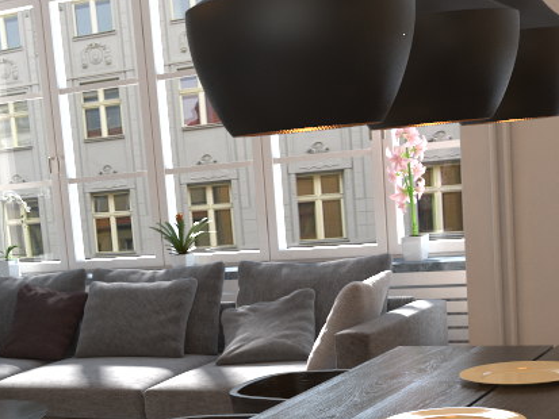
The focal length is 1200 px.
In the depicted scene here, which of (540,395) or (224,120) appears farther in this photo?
(540,395)

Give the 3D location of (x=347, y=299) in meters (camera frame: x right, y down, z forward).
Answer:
(0.29, 0.38, 5.11)

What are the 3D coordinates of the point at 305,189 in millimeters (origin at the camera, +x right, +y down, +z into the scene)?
(1310, -971, 64354)

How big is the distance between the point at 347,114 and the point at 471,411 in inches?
47.7

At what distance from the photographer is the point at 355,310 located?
16.9ft

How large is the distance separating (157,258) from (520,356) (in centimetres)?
349

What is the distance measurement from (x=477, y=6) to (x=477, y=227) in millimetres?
2625

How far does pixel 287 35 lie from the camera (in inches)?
81.4

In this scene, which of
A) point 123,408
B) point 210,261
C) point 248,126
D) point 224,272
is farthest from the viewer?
point 210,261

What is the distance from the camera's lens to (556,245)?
513cm

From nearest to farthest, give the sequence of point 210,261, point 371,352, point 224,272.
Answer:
1. point 371,352
2. point 224,272
3. point 210,261

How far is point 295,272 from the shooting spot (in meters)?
6.02

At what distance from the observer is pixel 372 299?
5.26 metres

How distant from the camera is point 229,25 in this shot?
2.10 meters

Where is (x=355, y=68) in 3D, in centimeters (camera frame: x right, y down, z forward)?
(12, -23, 211)

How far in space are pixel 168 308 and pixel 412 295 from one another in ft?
4.02

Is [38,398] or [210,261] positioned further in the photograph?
[210,261]

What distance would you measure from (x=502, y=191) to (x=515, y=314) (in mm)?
518

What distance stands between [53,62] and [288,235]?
189ft

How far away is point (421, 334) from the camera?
17.8 feet

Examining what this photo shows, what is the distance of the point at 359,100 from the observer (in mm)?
2138

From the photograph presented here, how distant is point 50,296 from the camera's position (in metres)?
6.52
